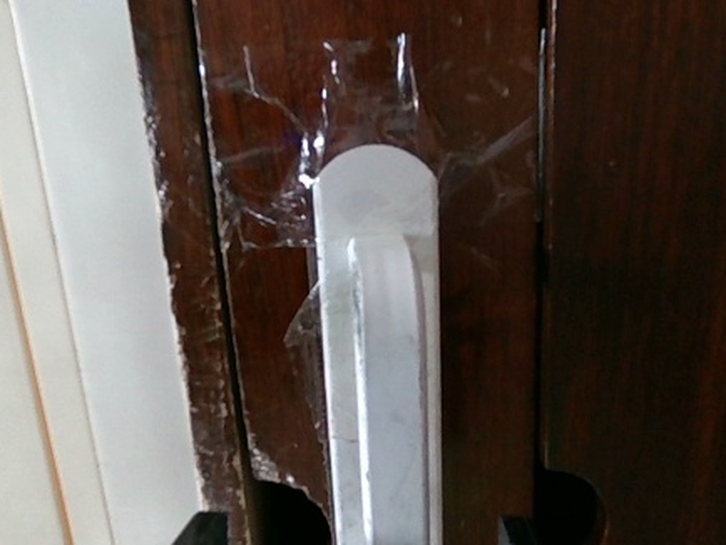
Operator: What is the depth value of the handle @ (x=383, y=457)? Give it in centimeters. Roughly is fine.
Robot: Approximately 14 cm.
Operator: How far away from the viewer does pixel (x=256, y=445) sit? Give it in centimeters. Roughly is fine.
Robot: Approximately 18 cm.
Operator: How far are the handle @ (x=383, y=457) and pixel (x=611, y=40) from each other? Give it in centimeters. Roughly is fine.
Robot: I get 11 cm.
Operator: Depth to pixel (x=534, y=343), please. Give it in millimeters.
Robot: Its depth is about 171 mm.
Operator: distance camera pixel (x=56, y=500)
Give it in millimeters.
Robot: It's roughly 188 mm from the lens.
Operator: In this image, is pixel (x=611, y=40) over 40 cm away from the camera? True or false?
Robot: False
